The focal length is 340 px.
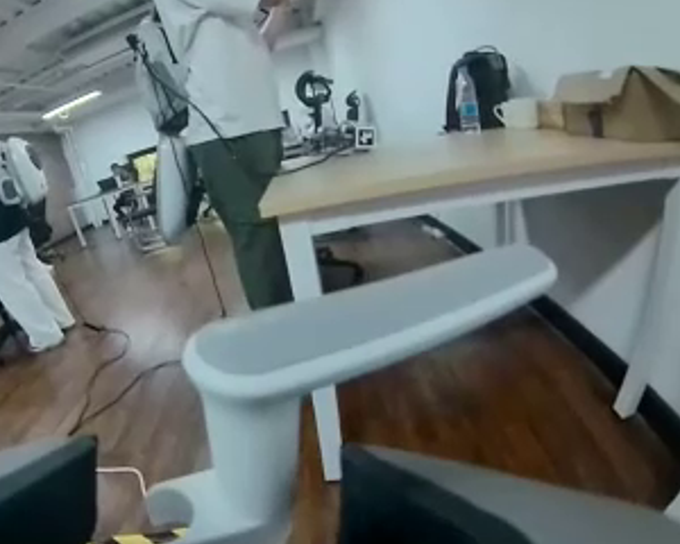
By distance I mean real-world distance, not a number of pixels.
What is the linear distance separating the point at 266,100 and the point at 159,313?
1.502m

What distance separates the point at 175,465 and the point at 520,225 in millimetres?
1681

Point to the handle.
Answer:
(259, 425)

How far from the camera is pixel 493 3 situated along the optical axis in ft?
3.996

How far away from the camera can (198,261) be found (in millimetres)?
2710

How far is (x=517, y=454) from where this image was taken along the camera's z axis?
2.956 feet

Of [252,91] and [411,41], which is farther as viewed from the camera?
[411,41]

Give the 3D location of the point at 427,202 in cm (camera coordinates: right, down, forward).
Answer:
(15.0, -11.5, 59.8)

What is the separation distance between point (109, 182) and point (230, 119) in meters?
4.940

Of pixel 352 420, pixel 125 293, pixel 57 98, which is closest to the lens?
pixel 352 420

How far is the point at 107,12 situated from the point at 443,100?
12.852ft

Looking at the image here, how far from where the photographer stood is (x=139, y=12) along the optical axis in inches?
116.30

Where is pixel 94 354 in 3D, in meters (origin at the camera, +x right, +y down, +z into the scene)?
(-1.299, 0.470, 1.487)

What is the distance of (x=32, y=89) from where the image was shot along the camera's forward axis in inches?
126.03

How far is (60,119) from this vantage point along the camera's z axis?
393.5 centimetres

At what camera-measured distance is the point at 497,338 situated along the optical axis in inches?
54.68

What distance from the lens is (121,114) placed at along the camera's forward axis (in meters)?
4.296

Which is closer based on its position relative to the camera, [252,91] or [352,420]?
[252,91]
